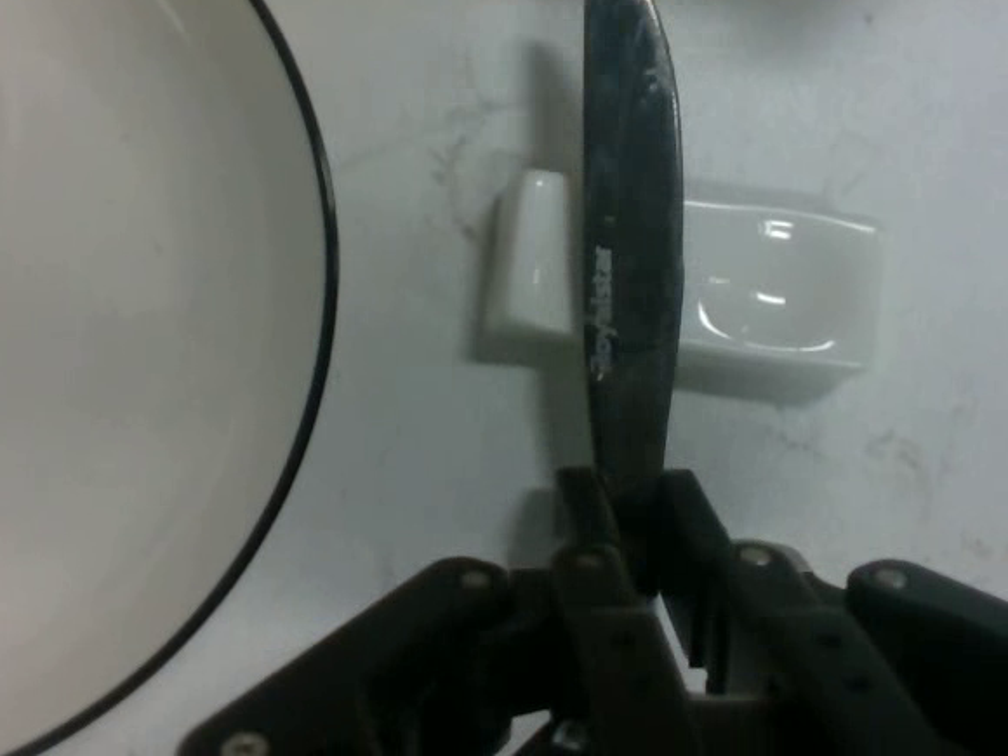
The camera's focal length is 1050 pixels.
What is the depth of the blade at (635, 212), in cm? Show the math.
Real size: about 1.6 cm
Opposite edges: (584, 212), (682, 212)
Apparent size = 682 - 584 = 98 px
Depth = focal length * real size / apparent size = 1050 * 1.6 / 98 = 17.1 cm
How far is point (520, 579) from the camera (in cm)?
14.1
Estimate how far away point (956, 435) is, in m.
0.211
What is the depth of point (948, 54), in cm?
22.0
